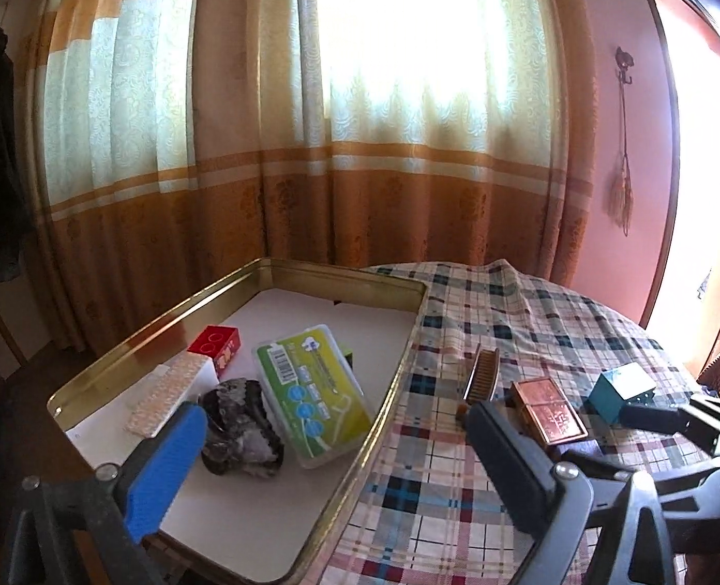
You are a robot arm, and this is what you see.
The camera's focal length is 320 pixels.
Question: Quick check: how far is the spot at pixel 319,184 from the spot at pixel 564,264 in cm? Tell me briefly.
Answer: 59.8 cm or so.

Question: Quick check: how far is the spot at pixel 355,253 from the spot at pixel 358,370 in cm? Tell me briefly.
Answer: 52.3 cm or so.

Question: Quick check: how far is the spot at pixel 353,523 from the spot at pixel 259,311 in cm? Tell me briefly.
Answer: 23.9 cm or so.

